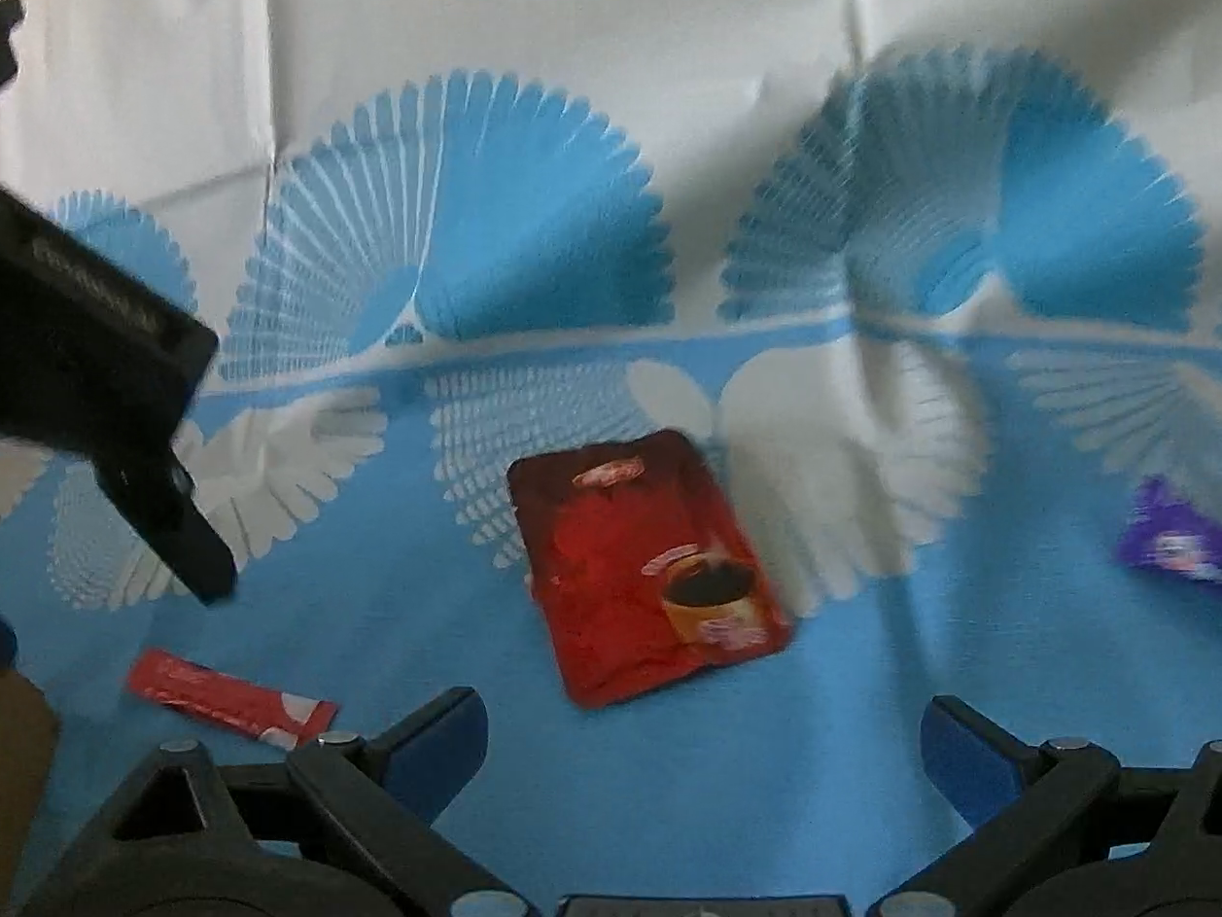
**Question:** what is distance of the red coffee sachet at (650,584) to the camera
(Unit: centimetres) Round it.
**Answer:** It's roughly 25 centimetres from the lens.

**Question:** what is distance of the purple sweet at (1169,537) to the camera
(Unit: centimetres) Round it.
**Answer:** It's roughly 23 centimetres from the lens.

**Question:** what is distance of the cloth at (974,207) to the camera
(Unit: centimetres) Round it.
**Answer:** It's roughly 32 centimetres from the lens.

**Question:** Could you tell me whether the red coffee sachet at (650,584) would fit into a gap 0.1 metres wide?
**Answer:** yep

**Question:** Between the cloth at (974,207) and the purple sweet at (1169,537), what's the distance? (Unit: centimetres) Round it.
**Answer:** About 19 centimetres apart.

